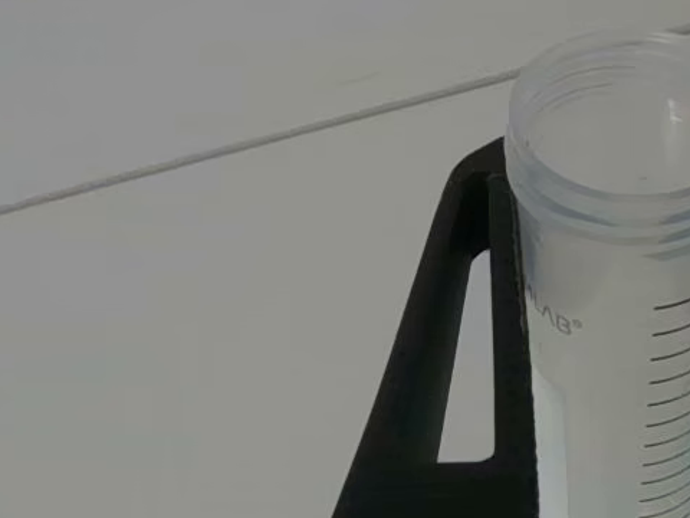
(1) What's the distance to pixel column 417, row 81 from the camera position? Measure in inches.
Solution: 17.7
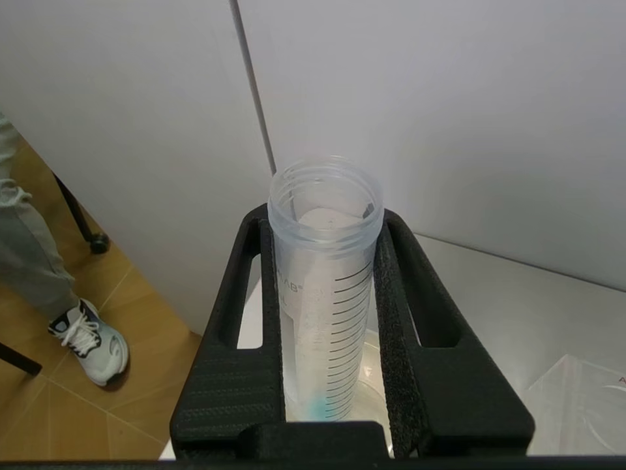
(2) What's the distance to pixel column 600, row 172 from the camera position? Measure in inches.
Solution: 9.8
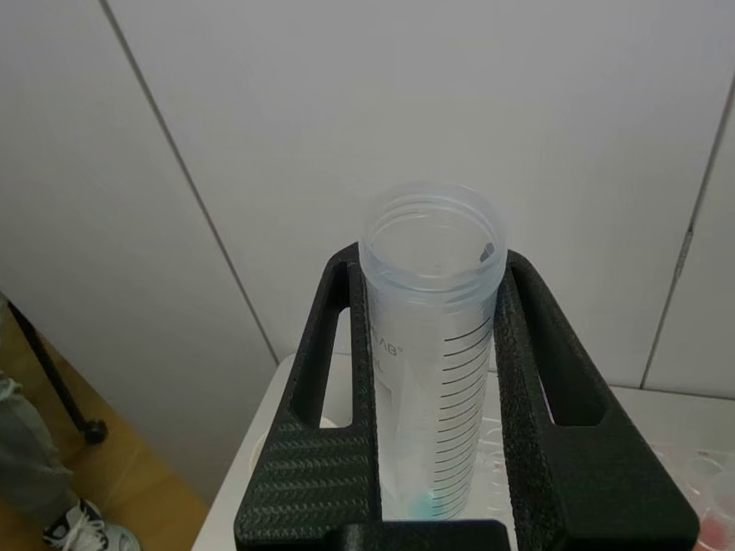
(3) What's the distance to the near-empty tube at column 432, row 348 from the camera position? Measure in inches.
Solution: 4.7
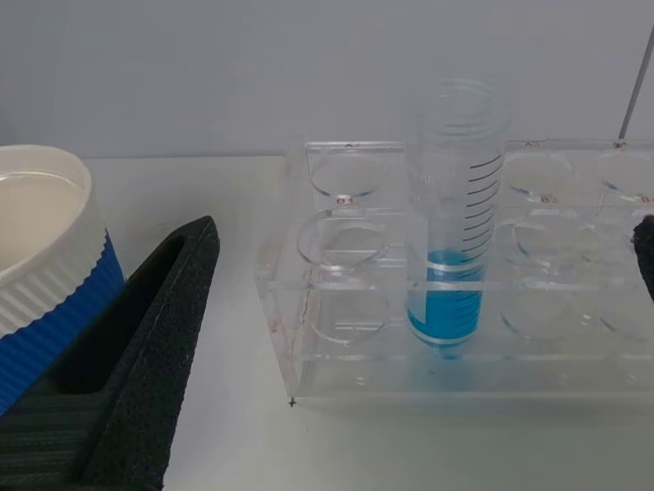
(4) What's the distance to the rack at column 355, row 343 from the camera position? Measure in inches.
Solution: 9.9
